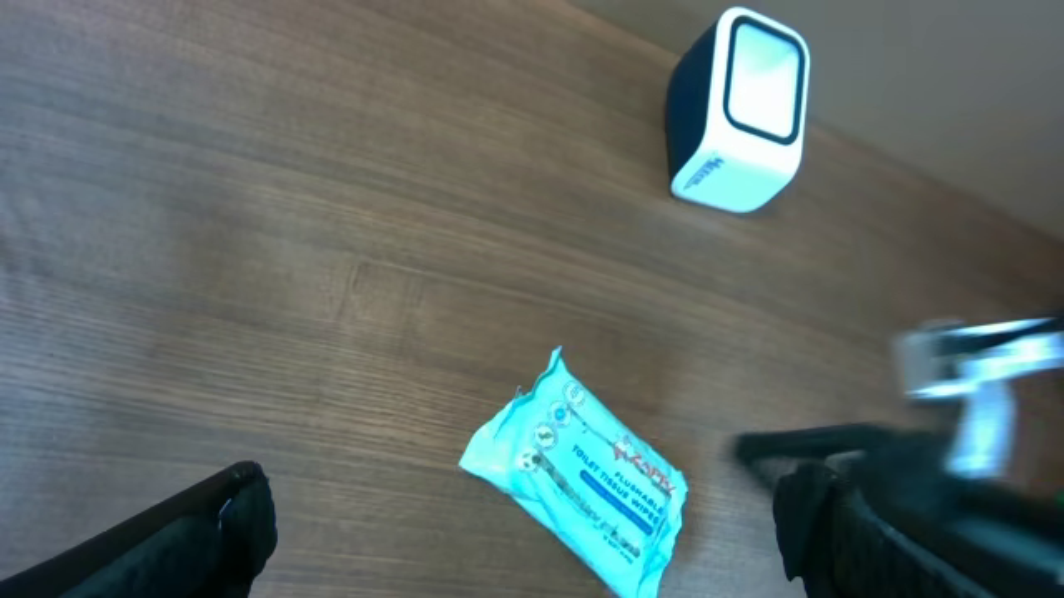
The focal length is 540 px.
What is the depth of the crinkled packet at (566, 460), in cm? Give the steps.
Real span ≈ 12.2 cm
Endpoints: (509, 405), (669, 559)
Apparent span = √((669 − 509)² + (559 − 405)²) = 222 px
Depth = focal length × real span ÷ apparent span = 540 × 12.2 ÷ 222 = 29.7 cm
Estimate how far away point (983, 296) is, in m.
0.554
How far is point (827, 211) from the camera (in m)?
0.496
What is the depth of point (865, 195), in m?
0.532
